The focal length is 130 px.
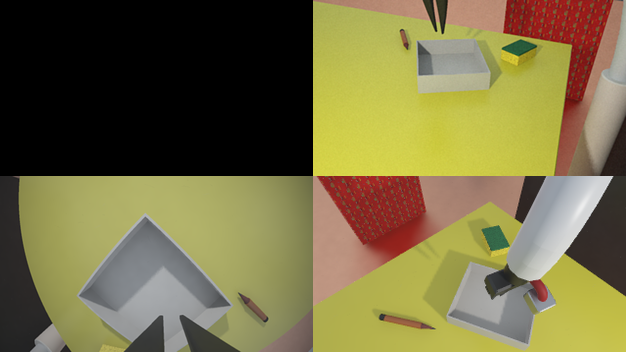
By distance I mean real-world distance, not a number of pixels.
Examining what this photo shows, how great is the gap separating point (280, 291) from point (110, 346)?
437 mm

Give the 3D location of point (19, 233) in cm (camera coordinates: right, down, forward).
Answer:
(-58.1, -12.9, 34.0)

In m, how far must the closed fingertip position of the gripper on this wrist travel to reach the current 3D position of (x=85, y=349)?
0.30

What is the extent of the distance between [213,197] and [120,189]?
16.3 cm

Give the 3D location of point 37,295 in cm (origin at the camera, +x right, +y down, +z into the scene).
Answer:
(-50.0, 13.3, 39.5)

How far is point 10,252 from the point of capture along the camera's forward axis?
0.29 m

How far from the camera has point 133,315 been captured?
0.24m

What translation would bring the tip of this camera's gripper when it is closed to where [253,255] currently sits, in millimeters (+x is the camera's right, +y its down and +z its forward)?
(179, -68, 94)

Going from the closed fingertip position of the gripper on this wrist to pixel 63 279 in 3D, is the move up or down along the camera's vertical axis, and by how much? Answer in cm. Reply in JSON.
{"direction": "up", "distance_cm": 2.0}

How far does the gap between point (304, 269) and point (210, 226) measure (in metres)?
0.36

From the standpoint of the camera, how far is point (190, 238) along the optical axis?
0.700ft

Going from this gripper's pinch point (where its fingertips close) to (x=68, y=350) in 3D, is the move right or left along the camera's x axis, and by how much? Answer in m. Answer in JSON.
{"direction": "left", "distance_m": 0.430}

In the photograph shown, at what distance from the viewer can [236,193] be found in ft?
0.64

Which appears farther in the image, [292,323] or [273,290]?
[292,323]

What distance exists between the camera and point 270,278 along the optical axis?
0.23 metres

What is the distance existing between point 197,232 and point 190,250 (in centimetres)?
3.3

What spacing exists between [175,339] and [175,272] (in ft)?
0.45

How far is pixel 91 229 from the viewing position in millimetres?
212

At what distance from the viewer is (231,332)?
250 millimetres

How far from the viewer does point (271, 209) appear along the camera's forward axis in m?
0.20

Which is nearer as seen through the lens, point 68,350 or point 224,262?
point 224,262

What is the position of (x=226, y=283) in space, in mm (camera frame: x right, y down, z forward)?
(133, 37, 227)

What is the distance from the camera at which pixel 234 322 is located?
24.5 centimetres

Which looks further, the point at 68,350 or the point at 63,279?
the point at 68,350

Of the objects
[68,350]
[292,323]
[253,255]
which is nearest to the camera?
[253,255]

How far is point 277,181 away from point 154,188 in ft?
1.00

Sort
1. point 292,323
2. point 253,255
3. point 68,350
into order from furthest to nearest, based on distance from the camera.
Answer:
point 68,350
point 292,323
point 253,255
